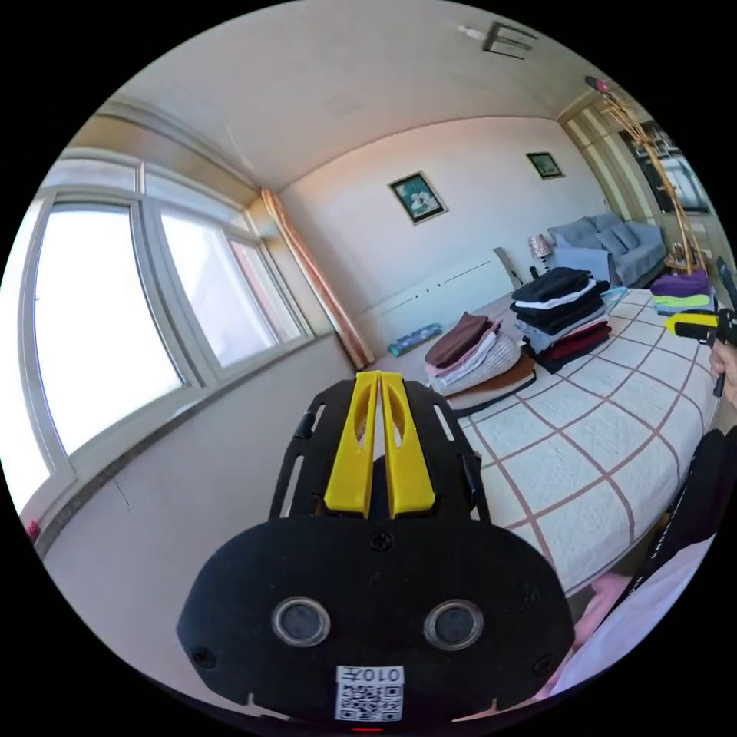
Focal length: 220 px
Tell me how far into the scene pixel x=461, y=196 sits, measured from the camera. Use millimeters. Around 2174 mm
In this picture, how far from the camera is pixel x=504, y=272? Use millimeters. Around 2426 mm
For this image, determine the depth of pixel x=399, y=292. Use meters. Around 2.673 m
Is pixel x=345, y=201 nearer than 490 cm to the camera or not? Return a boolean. True
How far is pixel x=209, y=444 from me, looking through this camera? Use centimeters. Around 62.3 cm
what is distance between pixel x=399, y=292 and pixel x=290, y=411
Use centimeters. Around 215.4 cm
